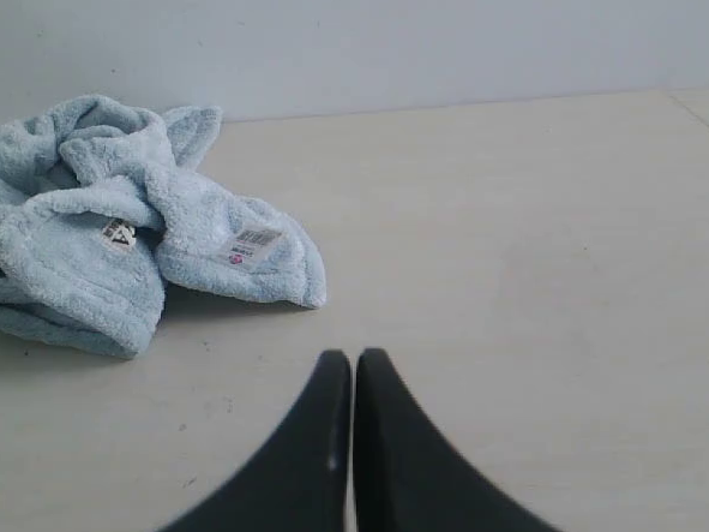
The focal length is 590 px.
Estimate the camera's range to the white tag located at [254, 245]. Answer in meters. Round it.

0.39

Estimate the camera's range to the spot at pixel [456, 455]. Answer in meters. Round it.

0.08

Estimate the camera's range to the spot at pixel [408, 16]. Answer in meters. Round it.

0.59

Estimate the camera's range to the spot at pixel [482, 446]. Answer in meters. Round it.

0.30

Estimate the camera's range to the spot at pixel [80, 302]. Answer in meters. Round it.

0.33

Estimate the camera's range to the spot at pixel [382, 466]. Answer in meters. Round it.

0.08

